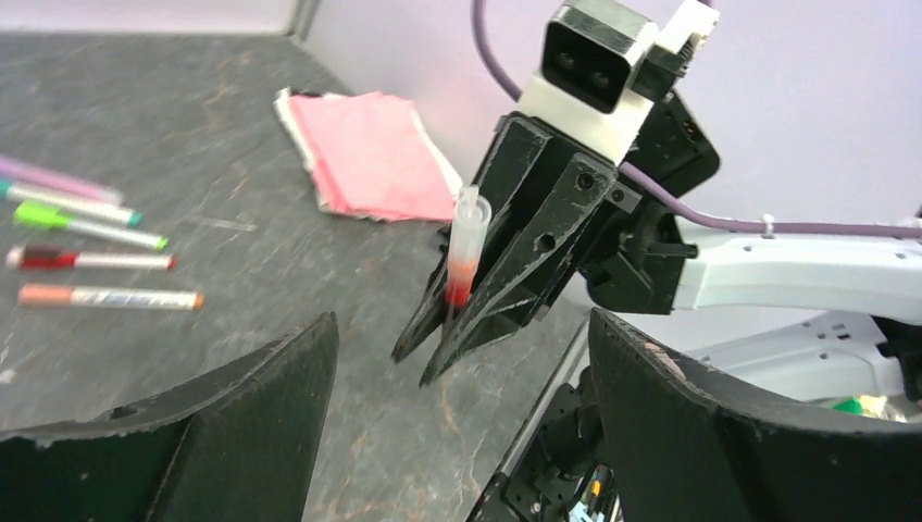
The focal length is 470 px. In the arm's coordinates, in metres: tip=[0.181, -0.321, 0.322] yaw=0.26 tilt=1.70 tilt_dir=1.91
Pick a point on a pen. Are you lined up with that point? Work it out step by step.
Pen: at (42, 216)
Where the gripper would land, going straight down: below the image
Error right in the image ≈ -0.249 m
Error up in the image ≈ 0.223 m
Image right, in the arm's axes = (cos(yaw), sin(yaw)) = (cos(0.26), sin(0.26)) = (0.966, 0.257)
Image up, in the arm's axes = (-sin(yaw), cos(yaw)) = (-0.257, 0.966)
Move = error right * image right + error up * image up = -0.249 * (0.966, 0.257) + 0.223 * (-0.257, 0.966) = (-0.298, 0.151) m
Goal = tip + move = (0.181, -0.321) + (-0.298, 0.151) = (-0.117, -0.170) m
Distance to move = sqrt((-0.298)^2 + 0.151^2) = 0.334 m
Lined up (within 0.02 m)? 0.334 >= 0.02, so no
